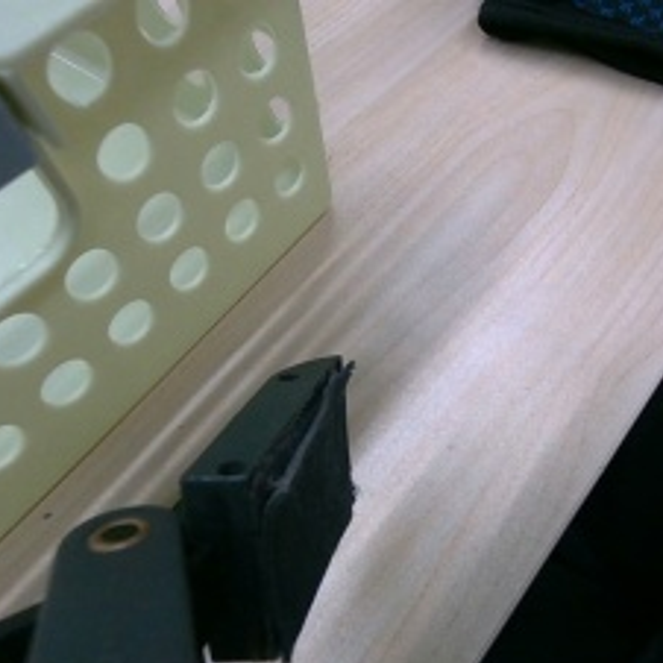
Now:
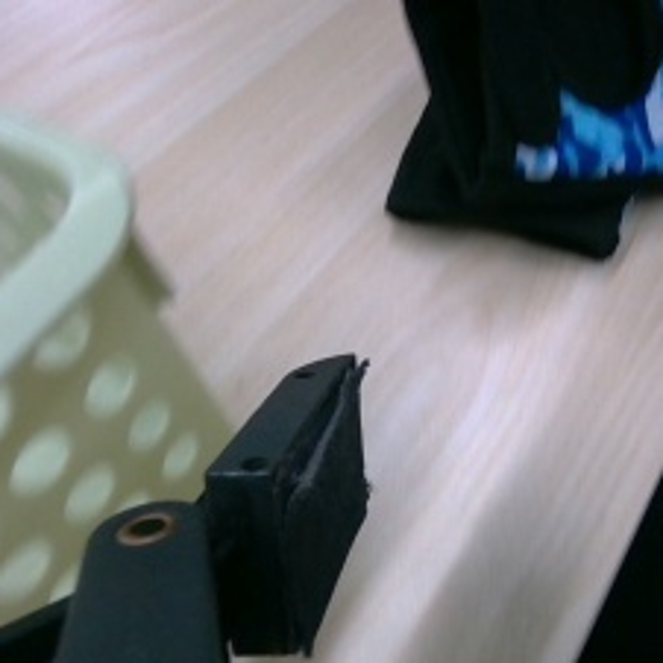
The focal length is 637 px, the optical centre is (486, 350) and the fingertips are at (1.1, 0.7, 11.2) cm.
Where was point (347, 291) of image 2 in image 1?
[433, 94]
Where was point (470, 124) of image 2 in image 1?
out of view
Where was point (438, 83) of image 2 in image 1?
out of view
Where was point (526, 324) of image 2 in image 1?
[607, 134]
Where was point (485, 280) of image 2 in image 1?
[570, 94]
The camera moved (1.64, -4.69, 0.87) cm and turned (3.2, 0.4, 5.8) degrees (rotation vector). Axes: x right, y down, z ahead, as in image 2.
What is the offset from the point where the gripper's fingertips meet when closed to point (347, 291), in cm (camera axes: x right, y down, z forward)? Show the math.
Same point in image 1: (433, 94)
Lens distortion: small
Without the rotation = (433, 94) rotated by (-3.2, -0.4, -5.8) degrees = (406, 141)
Shift in y = 141 - 291 = -150 px
Pixels from centre = 141 - 350 = -209 px
Depth = (focal length * move down - pixels from centre * move ahead) / shift = (637 * (-4.69) - (-209) * 0.87) / (-150) = (-2987.53 - (-181.83)) / (-150) = -2805.7 / (-150) = 18.7 cm
Right of the camera = (x - centre x) * depth / focal length = (347 - 486) * 18.7 / 637 = -4.1 cm
Down from the camera = (y - centre y) * depth / focal length = (291 - 350) * 18.7 / 637 = -1.7 cm
From the fingertips = (right, down, depth) - fingertips = (-4.1, -1.7, 18.7) - (1.1, 0.7, 11.2) = (-5.2, -2.4, 7.5) cm
Would closing now pinch that exact spot? no
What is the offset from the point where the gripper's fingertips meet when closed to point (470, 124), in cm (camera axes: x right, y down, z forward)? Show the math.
Same point in image 1: out of view, so can't triangulate
Estimated depth ≈ 16.7 cm
Right of the camera = (x - centre x) * depth / focal length = (470 - 486) * 16.7 / 637 = -0.4 cm
Down from the camera = (y - centre y) * depth / focal length = (124 - 350) * 16.7 / 637 = -5.9 cm
From the fingertips = (right, down, depth) - fingertips = (-0.4, -5.9, 16.7) - (1.1, 0.7, 11.2) = (-1.5, -6.6, 5.5) cm
Would closing now pinch that exact spot? no
